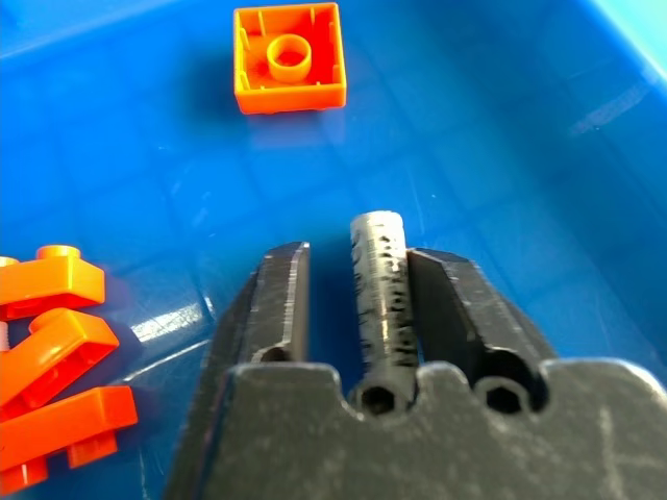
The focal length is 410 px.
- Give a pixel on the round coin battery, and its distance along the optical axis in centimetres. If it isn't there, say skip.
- skip
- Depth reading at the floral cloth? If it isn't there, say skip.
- skip
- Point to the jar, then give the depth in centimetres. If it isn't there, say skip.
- skip
